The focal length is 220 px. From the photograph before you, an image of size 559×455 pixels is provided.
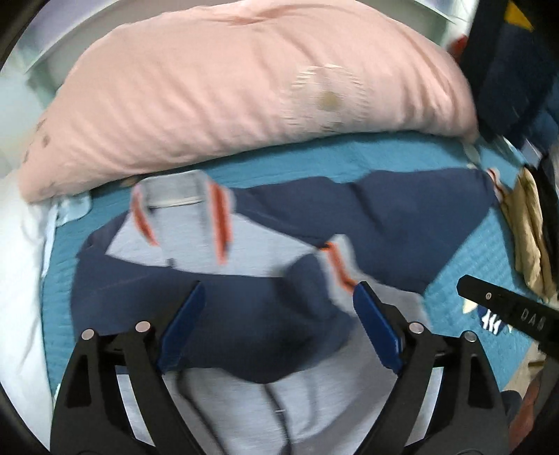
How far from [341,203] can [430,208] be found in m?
0.147

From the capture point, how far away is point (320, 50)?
192 millimetres

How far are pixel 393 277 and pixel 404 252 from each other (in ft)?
0.120

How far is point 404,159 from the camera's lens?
0.325 meters

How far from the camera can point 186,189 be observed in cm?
24.5

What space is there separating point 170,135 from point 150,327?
0.229m

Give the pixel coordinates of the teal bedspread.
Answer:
[482, 259]

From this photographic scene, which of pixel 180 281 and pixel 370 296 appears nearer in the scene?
pixel 370 296

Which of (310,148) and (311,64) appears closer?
(311,64)

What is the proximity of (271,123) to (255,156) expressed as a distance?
0.247ft

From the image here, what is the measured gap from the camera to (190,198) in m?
0.247

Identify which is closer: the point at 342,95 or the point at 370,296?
the point at 370,296

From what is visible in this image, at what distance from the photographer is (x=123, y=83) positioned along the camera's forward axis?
0.164 metres

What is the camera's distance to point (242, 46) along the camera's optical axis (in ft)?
0.586

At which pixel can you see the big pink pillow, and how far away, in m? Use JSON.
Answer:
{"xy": [245, 95], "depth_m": 0.214}

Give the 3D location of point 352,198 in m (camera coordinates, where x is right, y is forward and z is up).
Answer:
(0.094, 0.256, 0.035)

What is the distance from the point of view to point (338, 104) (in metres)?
0.248

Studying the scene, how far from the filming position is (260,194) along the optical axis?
10.19 inches

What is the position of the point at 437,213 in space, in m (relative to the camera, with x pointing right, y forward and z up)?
(0.237, 0.255, 0.019)
